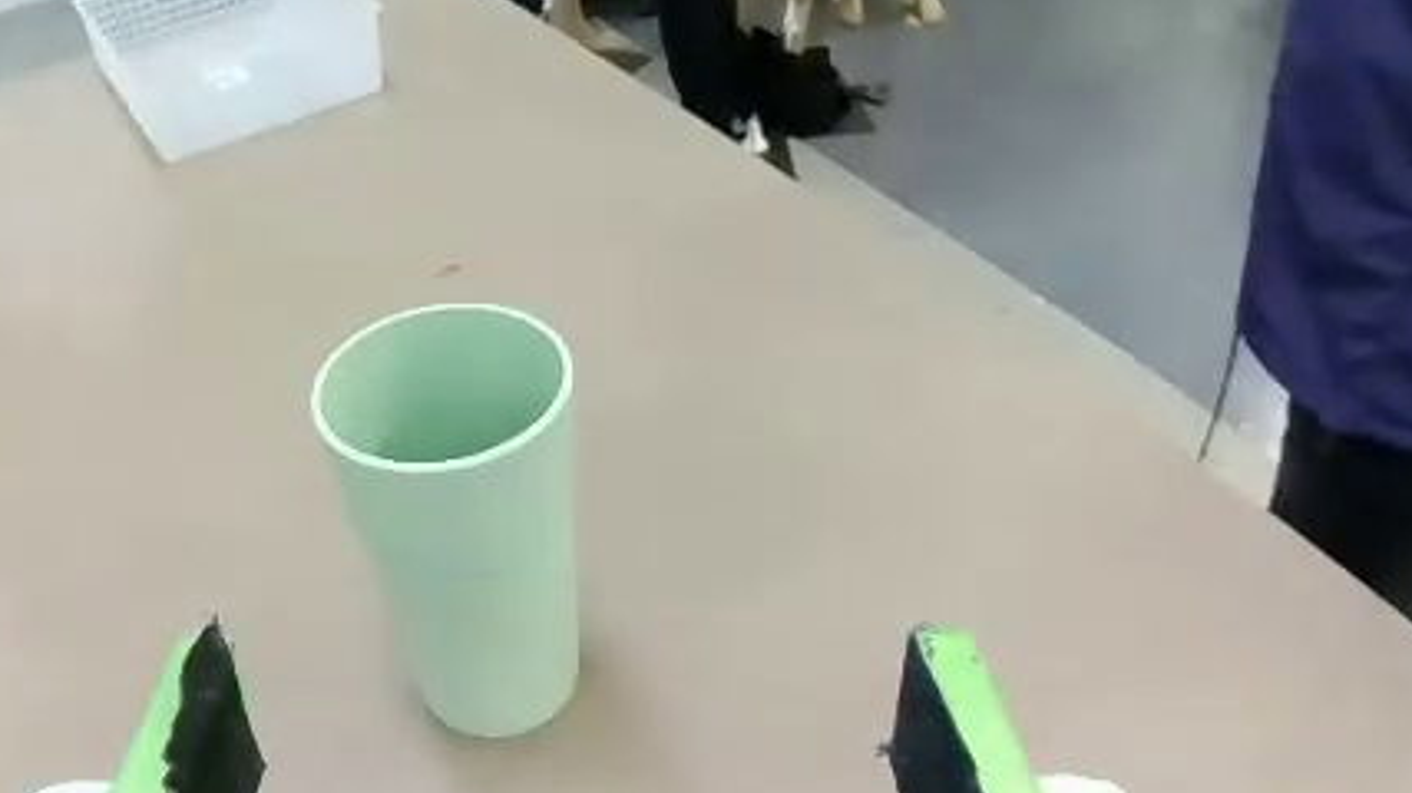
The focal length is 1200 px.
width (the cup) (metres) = 0.073
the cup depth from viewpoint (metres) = 0.369
